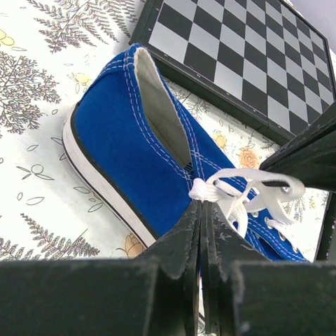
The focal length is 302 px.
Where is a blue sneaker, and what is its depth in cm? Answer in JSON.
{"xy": [121, 147], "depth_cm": 17.4}
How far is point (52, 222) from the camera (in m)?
0.178
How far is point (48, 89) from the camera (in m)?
0.213
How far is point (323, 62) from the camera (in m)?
0.497
